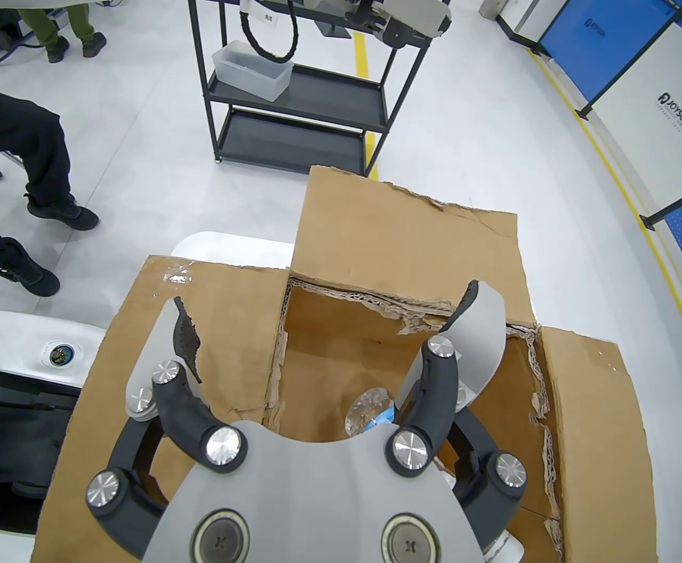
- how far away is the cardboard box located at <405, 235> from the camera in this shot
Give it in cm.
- 24.5 cm from the camera.
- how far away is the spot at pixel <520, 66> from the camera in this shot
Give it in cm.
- 253.0 cm from the camera.
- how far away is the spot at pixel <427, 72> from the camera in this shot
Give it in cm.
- 201.0 cm from the camera.
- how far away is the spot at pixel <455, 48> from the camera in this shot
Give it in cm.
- 232.8 cm from the camera.
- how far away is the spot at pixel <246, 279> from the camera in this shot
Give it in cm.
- 20.6 cm from the camera.
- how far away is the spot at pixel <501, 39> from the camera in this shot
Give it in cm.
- 274.7 cm from the camera.
